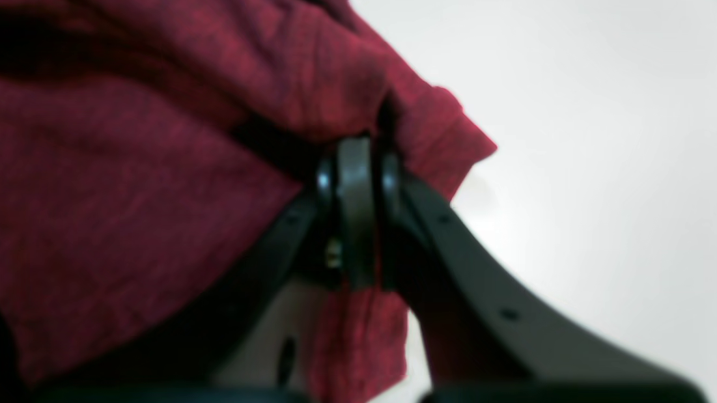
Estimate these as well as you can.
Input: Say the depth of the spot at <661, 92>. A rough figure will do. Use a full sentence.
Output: Measured from the camera, the spot at <661, 92> is 14 centimeters away.
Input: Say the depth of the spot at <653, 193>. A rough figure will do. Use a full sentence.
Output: Measured from the camera, the spot at <653, 193> is 14 centimeters away.
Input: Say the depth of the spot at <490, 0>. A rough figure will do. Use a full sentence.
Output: Measured from the camera, the spot at <490, 0> is 12 centimeters away.
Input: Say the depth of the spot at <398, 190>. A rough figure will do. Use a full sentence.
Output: Measured from the camera, the spot at <398, 190> is 9 centimeters away.
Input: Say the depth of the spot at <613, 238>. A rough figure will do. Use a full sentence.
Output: Measured from the camera, the spot at <613, 238> is 14 centimeters away.
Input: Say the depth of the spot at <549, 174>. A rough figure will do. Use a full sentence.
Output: Measured from the camera, the spot at <549, 174> is 13 centimeters away.
